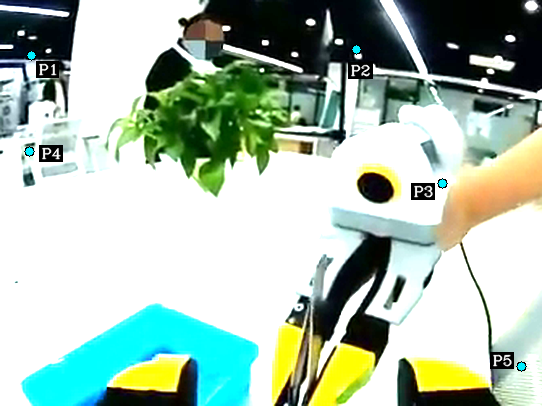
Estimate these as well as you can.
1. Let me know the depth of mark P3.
19 centimeters
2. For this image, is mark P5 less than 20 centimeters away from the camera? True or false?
false
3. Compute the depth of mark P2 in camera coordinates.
510 centimeters
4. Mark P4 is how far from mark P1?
336 centimeters
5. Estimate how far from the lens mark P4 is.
227 centimeters
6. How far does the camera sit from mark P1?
417 centimeters
